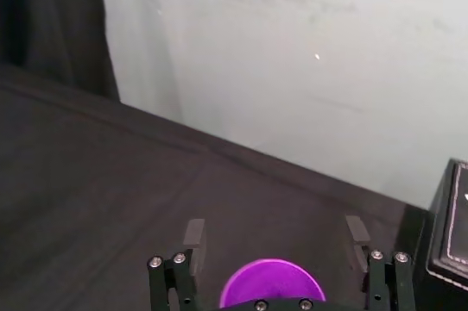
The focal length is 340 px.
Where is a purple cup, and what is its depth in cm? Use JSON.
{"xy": [273, 283], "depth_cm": 23.4}
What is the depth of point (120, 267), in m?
0.33
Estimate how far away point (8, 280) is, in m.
0.31
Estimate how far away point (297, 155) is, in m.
0.79
